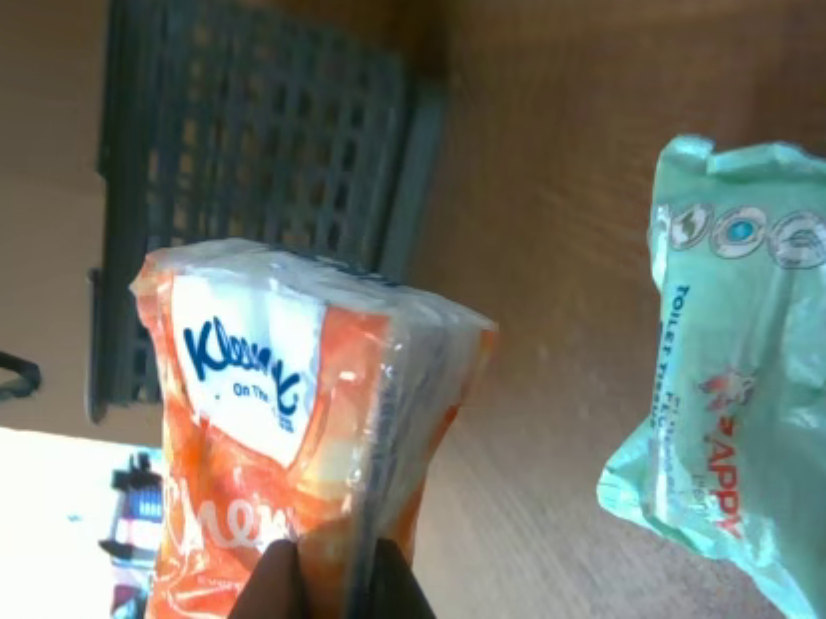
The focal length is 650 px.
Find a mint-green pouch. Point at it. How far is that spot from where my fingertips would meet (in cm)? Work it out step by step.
Where the fingertips would meet: at (326, 575), depth ~ 9.5 cm
Mint-green pouch: at (779, 226), depth ~ 15.4 cm
Forward = object depth - fingertip depth = 15.4 - 9.5 = 5.9 cm
Right of the fingertips ~ 10.9 cm
Down from the fingertips ~ -6.1 cm
Total distance = sqrt(forward**2 + right**2 + down**2) = sqrt(5.9**2 + 10.9**2 + (-6.1)**2) = 13.8 cm
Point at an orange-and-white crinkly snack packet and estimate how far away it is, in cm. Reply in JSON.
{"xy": [322, 360], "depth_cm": 8.7}
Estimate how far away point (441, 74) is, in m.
0.600
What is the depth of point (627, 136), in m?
0.291
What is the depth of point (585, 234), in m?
0.316
